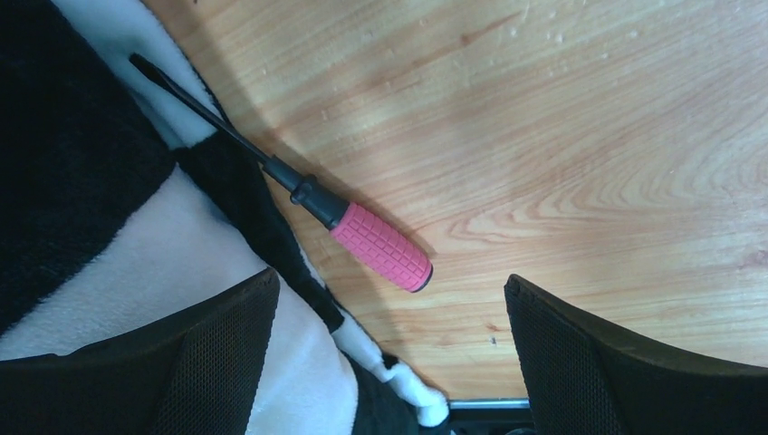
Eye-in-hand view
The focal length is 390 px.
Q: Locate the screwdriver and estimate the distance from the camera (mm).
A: 379,246, 187 millimeters
